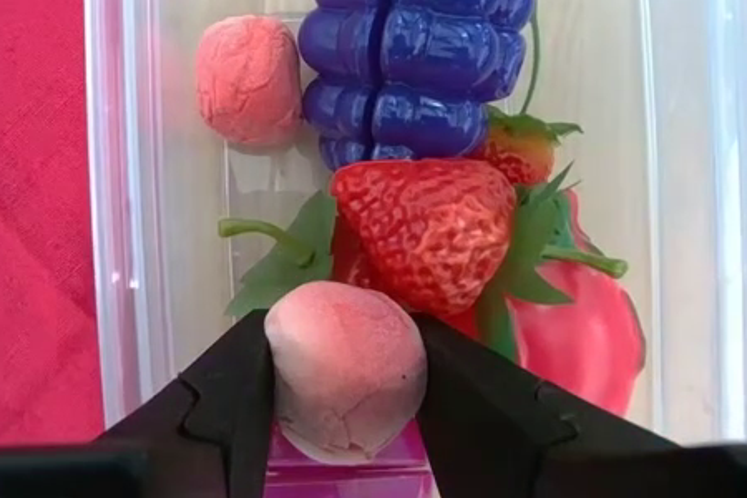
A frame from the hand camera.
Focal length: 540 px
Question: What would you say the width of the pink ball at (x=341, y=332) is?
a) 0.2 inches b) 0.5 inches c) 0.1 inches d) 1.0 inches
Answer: d) 1.0 inches

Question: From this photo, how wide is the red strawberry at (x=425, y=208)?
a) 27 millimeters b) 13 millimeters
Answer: a) 27 millimeters

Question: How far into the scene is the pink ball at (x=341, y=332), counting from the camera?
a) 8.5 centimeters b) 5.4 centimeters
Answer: a) 8.5 centimeters

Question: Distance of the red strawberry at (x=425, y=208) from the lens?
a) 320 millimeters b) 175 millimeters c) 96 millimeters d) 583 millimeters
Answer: c) 96 millimeters

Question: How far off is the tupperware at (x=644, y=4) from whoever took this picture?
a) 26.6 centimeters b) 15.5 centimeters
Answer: b) 15.5 centimeters

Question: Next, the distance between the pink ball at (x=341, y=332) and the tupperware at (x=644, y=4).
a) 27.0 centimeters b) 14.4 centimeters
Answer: b) 14.4 centimeters

